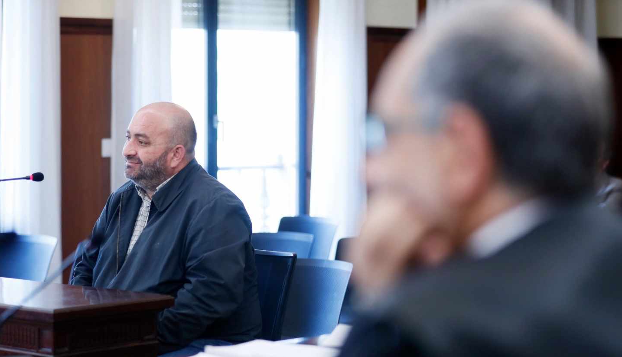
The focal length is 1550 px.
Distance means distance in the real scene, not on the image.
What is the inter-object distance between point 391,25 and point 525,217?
12876 millimetres

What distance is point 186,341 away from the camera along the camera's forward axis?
4941 mm

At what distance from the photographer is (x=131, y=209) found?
579 centimetres

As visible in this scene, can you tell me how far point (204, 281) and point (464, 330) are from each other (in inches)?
155

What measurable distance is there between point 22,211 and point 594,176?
9464mm

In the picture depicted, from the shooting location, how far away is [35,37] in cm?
1067

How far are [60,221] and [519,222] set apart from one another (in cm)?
1018

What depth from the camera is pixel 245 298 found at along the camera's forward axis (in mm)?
5315

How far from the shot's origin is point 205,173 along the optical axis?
19.0ft

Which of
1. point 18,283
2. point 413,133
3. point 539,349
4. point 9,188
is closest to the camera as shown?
point 539,349

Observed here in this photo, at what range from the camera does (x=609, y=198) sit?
7.86 meters

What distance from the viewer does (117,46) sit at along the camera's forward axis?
37.5ft

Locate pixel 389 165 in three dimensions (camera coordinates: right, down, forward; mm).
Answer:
(68, -12, 1330)

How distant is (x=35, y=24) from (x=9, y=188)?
1158 millimetres

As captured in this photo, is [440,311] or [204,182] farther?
[204,182]

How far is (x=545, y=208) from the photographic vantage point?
124 cm

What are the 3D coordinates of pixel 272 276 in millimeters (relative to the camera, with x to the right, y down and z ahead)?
(-134, 345, 5445)

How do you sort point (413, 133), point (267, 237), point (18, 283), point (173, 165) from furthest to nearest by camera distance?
point (267, 237)
point (173, 165)
point (18, 283)
point (413, 133)

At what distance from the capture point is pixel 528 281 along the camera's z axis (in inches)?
44.2

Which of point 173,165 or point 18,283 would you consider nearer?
point 18,283

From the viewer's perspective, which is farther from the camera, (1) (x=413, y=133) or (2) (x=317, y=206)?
(2) (x=317, y=206)

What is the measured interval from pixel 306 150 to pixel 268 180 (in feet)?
1.58

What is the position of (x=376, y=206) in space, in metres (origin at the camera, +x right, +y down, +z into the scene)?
(0.06, 0.02, 1.33)
